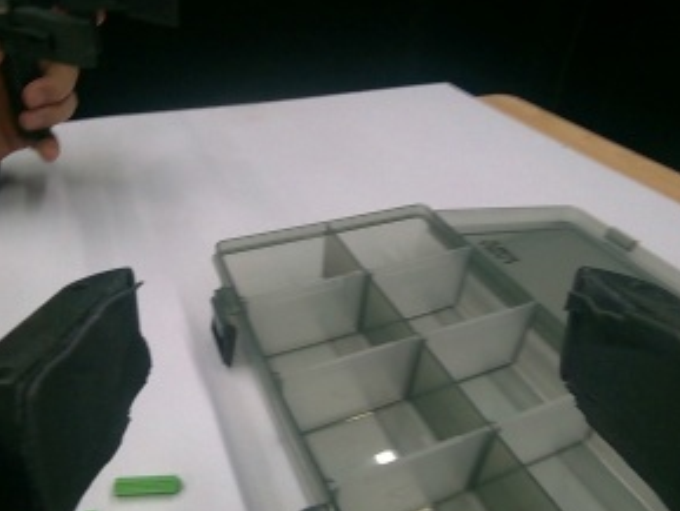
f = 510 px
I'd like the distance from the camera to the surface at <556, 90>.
Roughly 139.5cm.

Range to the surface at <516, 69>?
That's 131.0cm.

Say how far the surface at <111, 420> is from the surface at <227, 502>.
Around 13.9cm.

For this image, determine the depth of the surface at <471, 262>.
The camera is 28.2cm from the surface at <471, 262>.

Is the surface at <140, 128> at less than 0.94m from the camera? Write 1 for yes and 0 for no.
1

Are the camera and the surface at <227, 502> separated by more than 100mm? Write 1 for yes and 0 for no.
1

